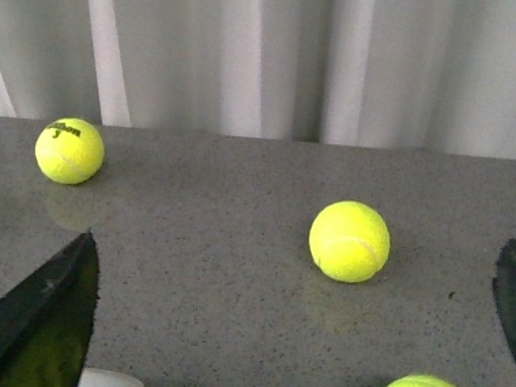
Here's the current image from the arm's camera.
<question>Before grasping the tennis ball at pixel [349, 237], does the gripper need to go left?
1) Yes
2) No</question>
<answer>2</answer>
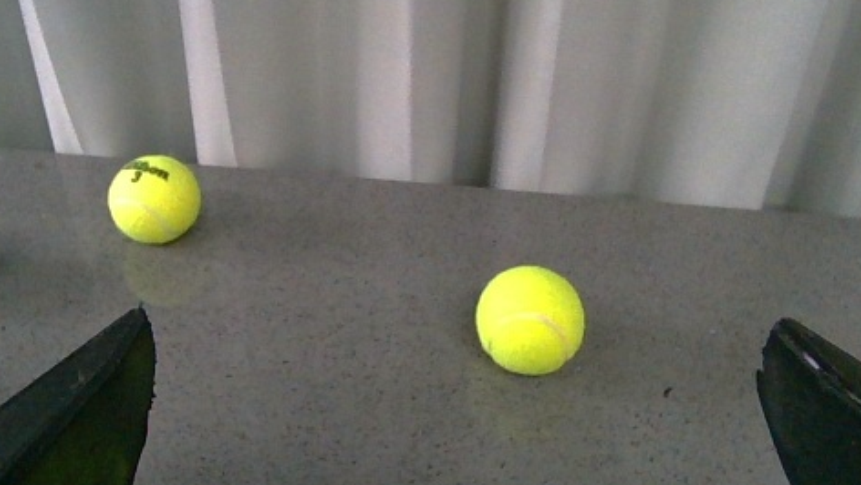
<question>Before grasping the tennis ball at pixel [528, 316], does the gripper need to go left?
1) No
2) Yes</question>
<answer>1</answer>
